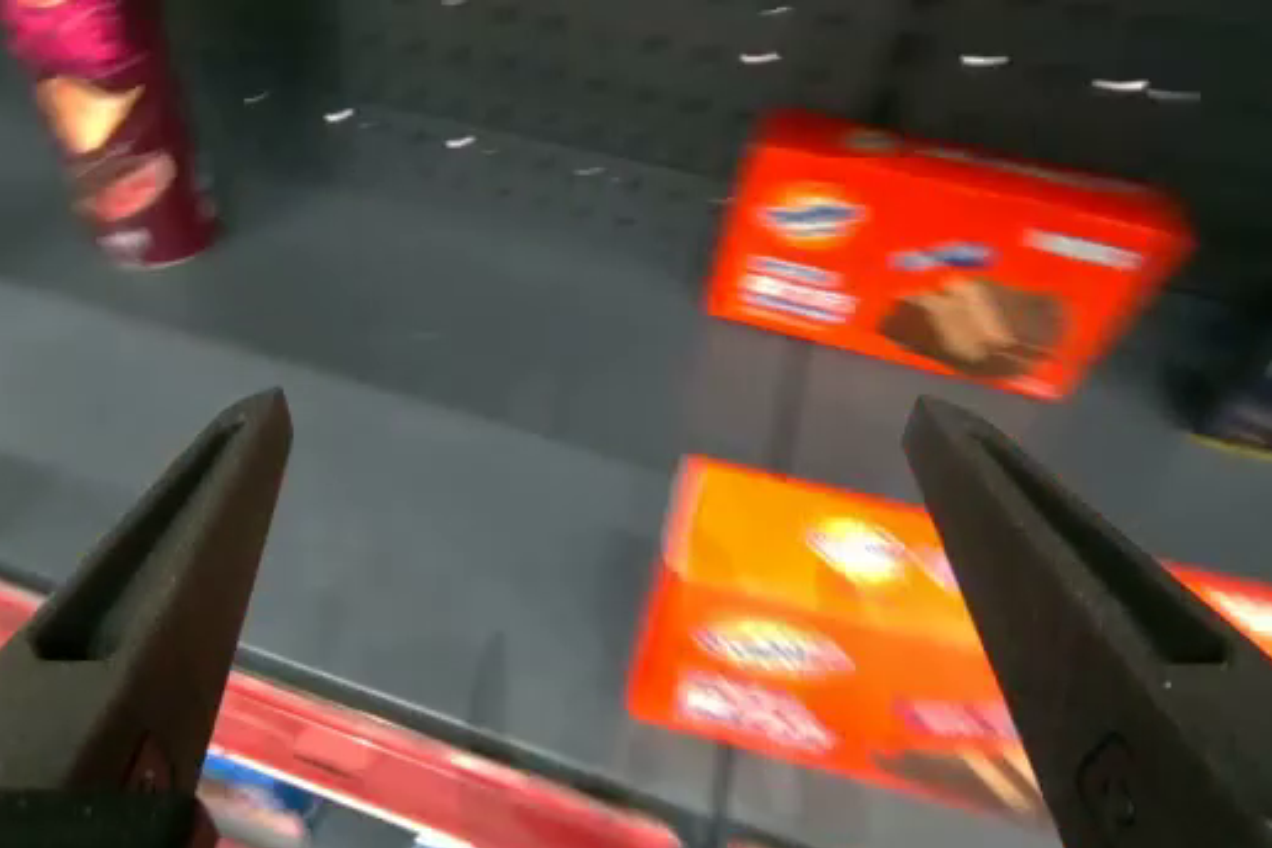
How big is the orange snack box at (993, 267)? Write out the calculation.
Physical span ≈ 18.6 cm
Edge pixels: (733, 203), (1140, 304)
Apparent span = √((1140 − 733)² + (304 − 203)²) = 419 px
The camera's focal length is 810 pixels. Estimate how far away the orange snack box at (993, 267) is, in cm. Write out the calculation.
Depth = focal length × physical span / apparent span = 810 × 18.6 / 419 = 36.0 cm
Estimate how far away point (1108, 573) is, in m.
0.087
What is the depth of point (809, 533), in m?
0.226
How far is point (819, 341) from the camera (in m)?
0.410
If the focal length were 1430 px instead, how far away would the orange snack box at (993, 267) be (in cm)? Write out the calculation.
Depth = focal length × physical span / apparent span = 1430 × 18.6 / 419 = 63.5 cm
